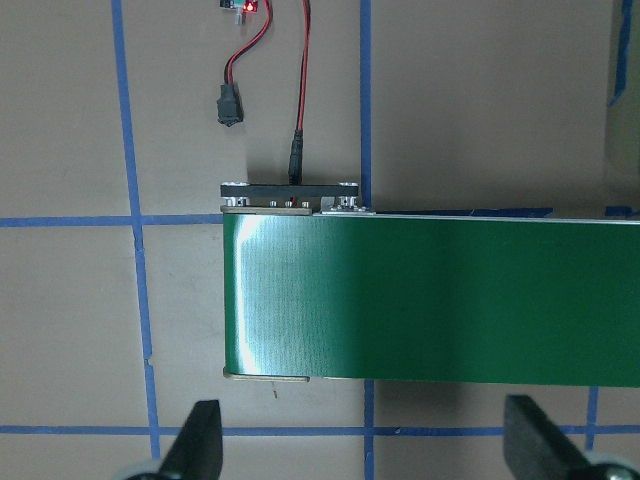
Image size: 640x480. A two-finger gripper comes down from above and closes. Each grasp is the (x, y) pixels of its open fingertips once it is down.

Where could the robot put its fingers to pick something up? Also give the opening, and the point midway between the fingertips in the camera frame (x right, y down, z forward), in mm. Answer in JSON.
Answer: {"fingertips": [[208, 107], [251, 102]], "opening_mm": 43, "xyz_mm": [-92, -135, 458]}

